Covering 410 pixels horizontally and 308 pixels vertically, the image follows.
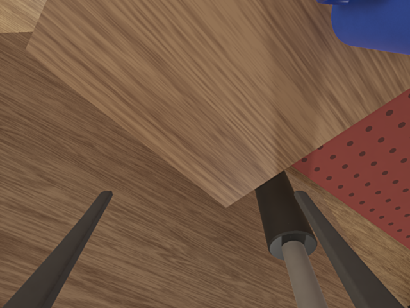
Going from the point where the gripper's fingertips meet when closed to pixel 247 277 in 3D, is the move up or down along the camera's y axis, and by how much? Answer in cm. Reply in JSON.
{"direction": "down", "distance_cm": 31.0}

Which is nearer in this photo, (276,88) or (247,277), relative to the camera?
(276,88)

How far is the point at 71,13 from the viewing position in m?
0.226

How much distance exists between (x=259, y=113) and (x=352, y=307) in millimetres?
915

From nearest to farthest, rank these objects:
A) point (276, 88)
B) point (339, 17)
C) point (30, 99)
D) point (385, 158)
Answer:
1. point (339, 17)
2. point (276, 88)
3. point (385, 158)
4. point (30, 99)

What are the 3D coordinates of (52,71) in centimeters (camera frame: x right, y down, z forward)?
(-19.2, -10.4, 26.0)

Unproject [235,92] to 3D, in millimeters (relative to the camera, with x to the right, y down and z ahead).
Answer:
(39, -78, 262)

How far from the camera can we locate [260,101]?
10.49 inches

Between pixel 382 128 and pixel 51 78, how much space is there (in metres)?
0.840

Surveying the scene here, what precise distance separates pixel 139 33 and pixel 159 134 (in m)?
0.127

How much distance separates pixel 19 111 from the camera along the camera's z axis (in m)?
0.497

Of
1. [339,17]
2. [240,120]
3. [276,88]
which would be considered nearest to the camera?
[339,17]

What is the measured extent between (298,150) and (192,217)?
0.388 meters

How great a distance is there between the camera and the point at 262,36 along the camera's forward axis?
8.98 inches

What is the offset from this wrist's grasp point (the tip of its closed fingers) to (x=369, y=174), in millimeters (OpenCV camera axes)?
(254, 8, 194)

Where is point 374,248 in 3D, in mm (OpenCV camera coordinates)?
(1526, 848, 1854)

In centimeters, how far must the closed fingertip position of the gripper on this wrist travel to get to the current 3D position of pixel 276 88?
19.2

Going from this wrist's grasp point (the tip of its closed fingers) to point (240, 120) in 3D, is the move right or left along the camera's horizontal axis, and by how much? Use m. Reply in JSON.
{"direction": "right", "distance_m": 0.049}

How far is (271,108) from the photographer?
27.0 cm

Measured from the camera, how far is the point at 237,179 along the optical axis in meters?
0.335

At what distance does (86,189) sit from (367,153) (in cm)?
53.0

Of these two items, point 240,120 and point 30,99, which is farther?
point 30,99

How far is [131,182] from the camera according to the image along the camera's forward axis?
0.548 metres

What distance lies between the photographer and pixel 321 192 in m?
1.549

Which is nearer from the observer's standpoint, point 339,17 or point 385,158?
point 339,17

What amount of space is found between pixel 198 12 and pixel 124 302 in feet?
1.468

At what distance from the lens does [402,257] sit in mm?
1901
